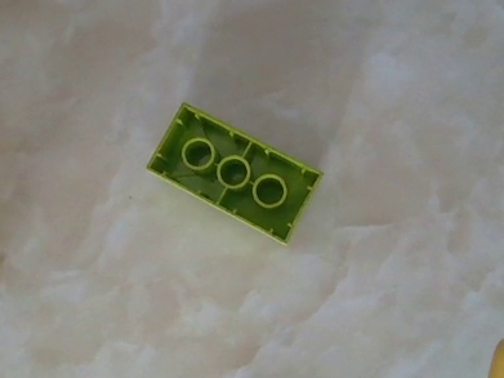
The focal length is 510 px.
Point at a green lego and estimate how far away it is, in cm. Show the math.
Position in the image: (242, 176)
Opposite edges: (165, 136), (303, 208)
Size in pixels = sqrt((303 - 165)^2 + (208 - 136)^2) = 156 px
Real size: about 6.2 cm
Depth = focal length * real size / size in pixels = 510 * 6.2 / 156 = 20.3 cm
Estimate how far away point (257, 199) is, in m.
0.198
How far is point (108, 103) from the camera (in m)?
0.234
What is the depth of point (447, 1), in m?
0.226
